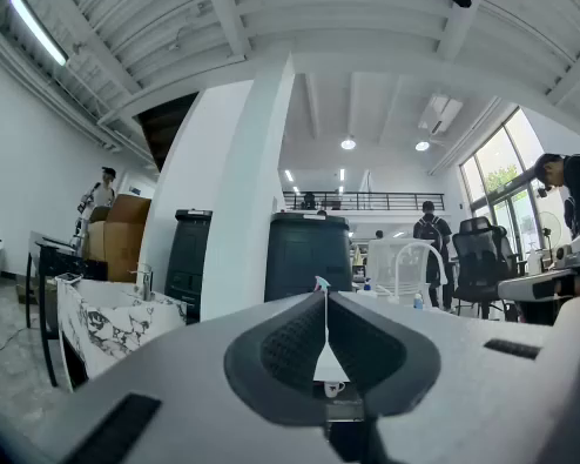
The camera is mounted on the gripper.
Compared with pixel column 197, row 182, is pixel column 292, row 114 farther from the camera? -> Yes.
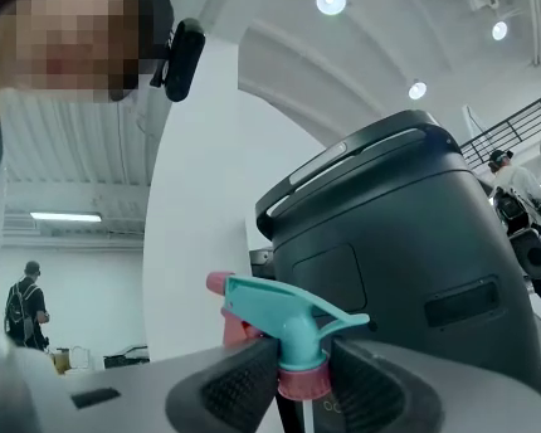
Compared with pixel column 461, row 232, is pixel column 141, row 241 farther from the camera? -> Yes.
